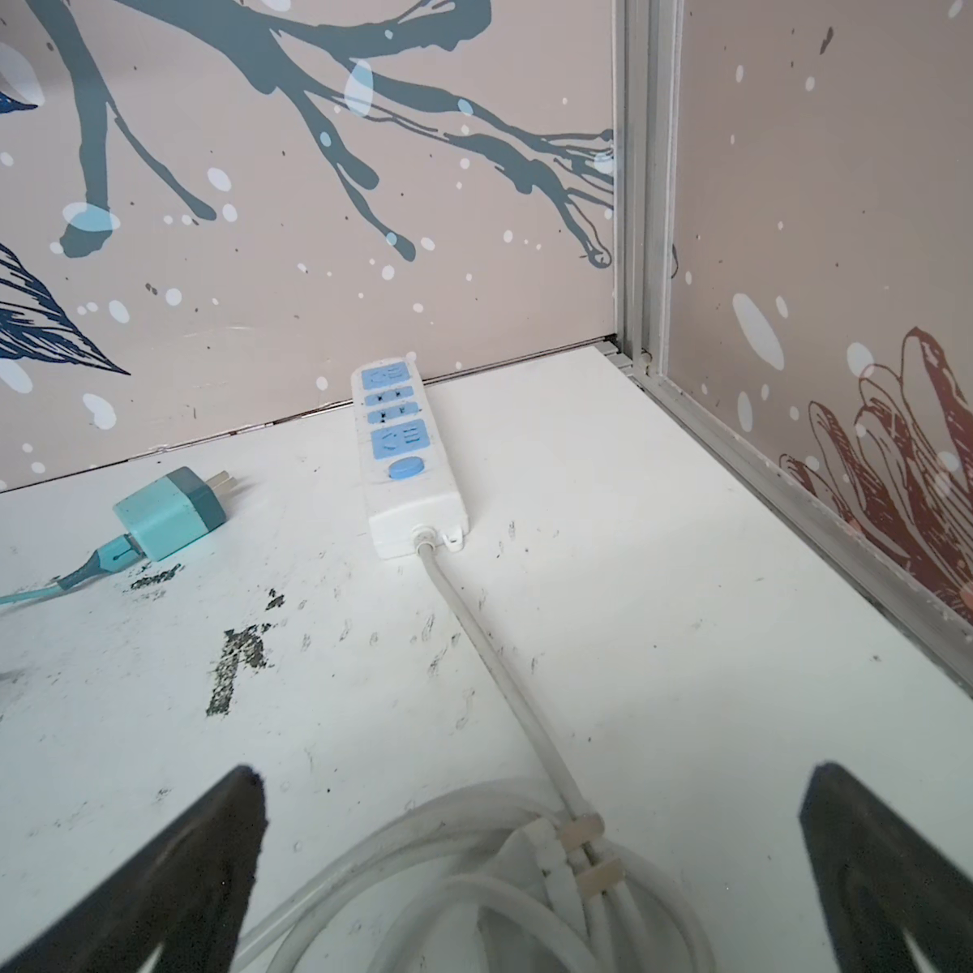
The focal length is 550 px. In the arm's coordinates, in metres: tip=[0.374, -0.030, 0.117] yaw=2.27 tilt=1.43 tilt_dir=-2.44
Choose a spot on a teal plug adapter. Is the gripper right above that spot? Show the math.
Teal plug adapter: pixel (172, 512)
Going straight down, the gripper lands at: (551, 956)
Offset right in the image ≈ -0.209 m
Offset up in the image ≈ 0.198 m
Image right, in the arm's axes = (cos(yaw), sin(yaw)) = (cos(2.27), sin(2.27)) = (-0.644, 0.765)
Image up, in the arm's axes = (-sin(yaw), cos(yaw)) = (-0.765, -0.644)
Move = offset right * image right + offset up * image up = -0.209 * (-0.644, 0.765) + 0.198 * (-0.765, -0.644) = (-0.017, -0.287) m
Target = tip + move = (0.374, -0.030) + (-0.017, -0.287) = (0.357, -0.317) m
Distance to move = sqrt((-0.017)^2 + (-0.287)^2) = 0.288 m
Lined up (within 0.02 m)? 0.288 >= 0.02, so no
